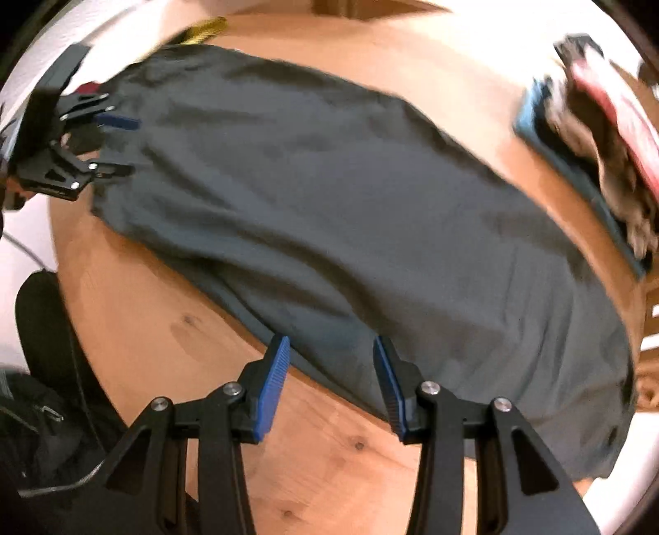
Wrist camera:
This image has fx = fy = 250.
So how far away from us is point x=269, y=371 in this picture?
8.4 centimeters.
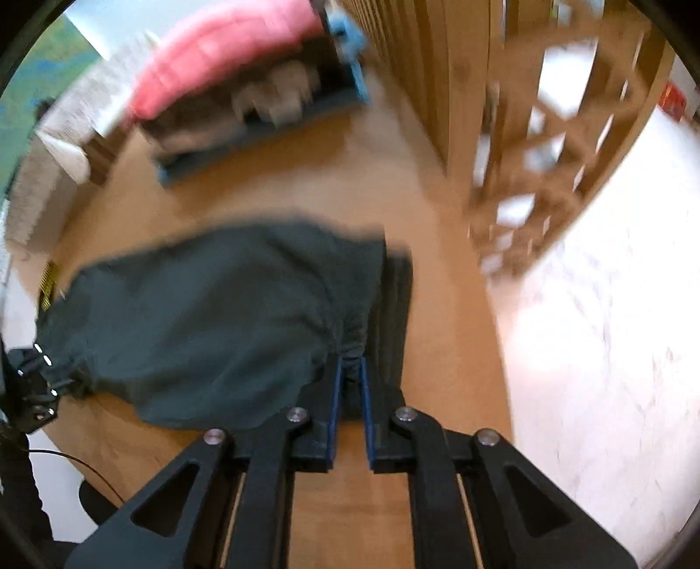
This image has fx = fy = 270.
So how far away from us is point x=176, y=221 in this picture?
25.1 centimeters.
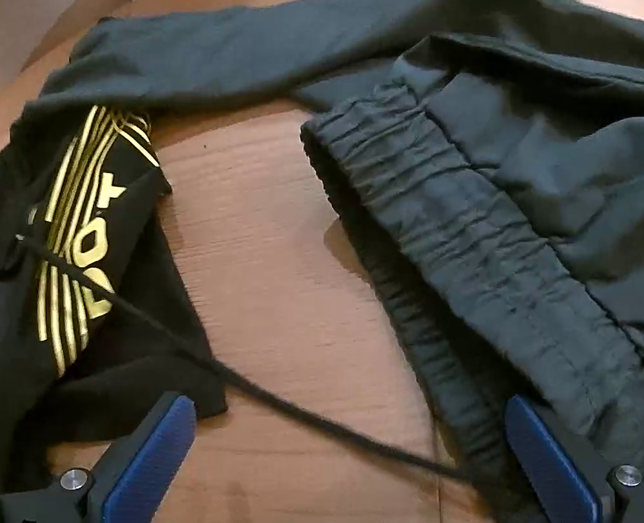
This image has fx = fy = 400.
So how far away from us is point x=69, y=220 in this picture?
19.1 centimeters.
